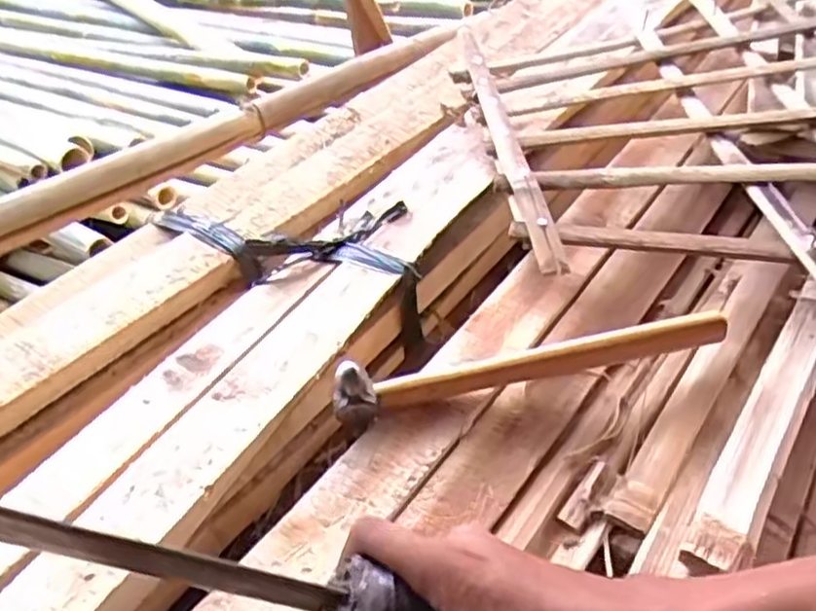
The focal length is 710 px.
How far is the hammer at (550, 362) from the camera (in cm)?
48.5
